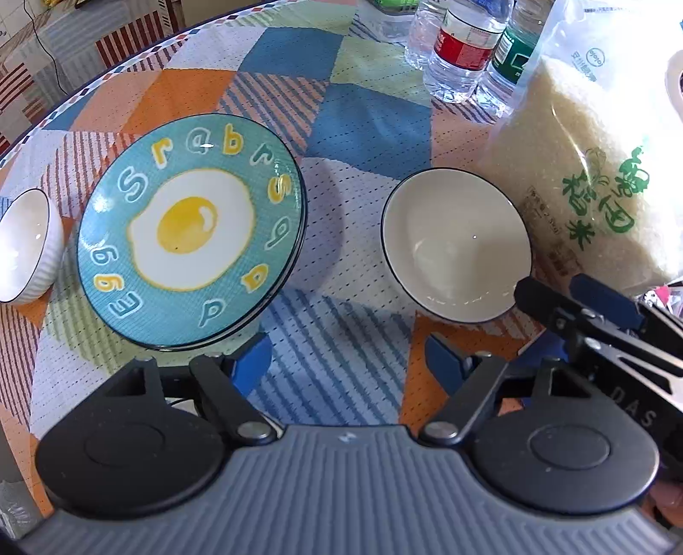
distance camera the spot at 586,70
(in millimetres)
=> approximately 139 millimetres
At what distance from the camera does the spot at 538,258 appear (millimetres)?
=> approximately 272 millimetres
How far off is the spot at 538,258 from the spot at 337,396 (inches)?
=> approximately 8.9 inches
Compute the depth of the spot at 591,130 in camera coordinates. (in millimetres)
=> approximately 160 millimetres
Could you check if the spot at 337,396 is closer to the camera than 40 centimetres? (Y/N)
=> Y
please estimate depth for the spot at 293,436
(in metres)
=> approximately 0.060 metres
